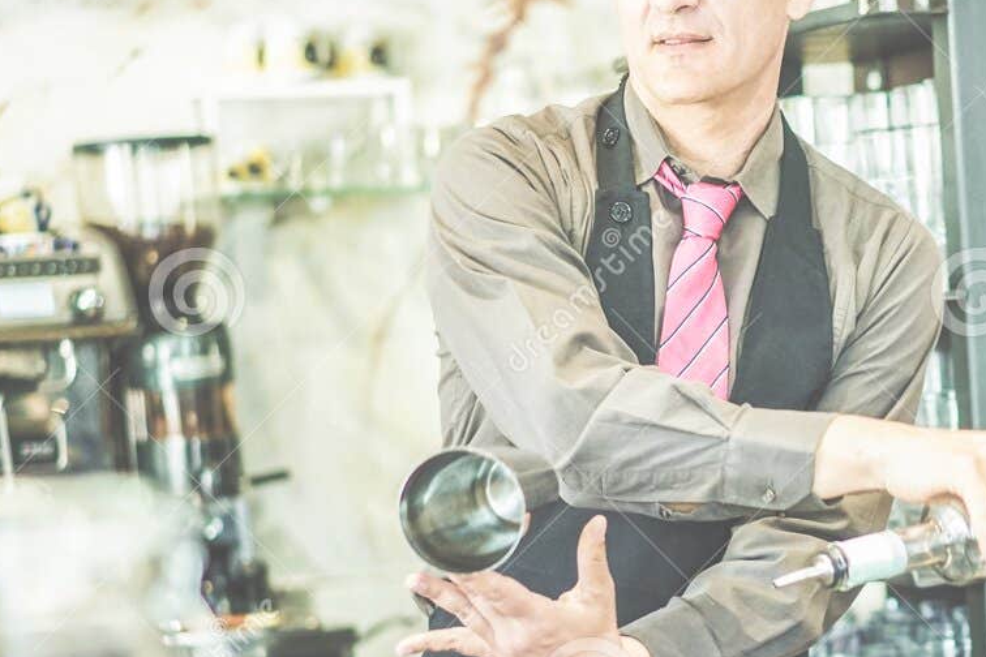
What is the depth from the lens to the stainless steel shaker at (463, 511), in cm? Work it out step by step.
Opposite edges: (398, 513), (530, 513)
Actual size across the line of sight ≈ 7.9 cm
Size in pixels = 530 − 398 = 132 px
Focal length ≈ 2260 px
Distance from the camera = focal length × actual size / size in pixels = 2260 × 7.9 / 132 = 135.3 cm
